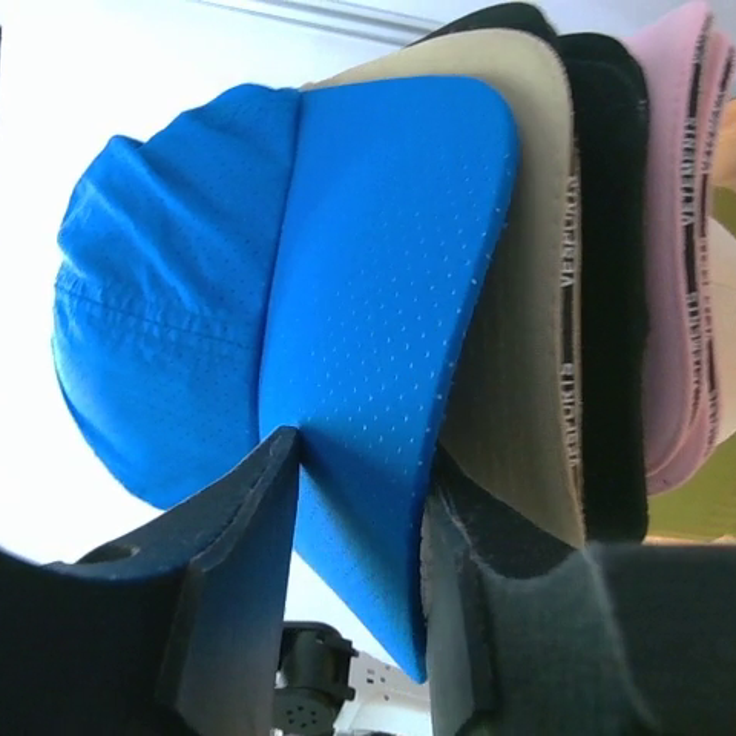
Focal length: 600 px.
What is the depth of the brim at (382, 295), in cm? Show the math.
Real size: about 12.5 cm
Edge pixels: (335, 590), (418, 79)
Apparent size = sqrt((418 - 335)^2 + (590 - 79)^2) = 518 px
Distance from the camera = focal length * real size / apparent size = 600 * 12.5 / 518 = 14.5 cm
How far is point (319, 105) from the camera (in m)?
0.17
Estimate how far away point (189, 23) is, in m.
0.78
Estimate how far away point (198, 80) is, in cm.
79.5
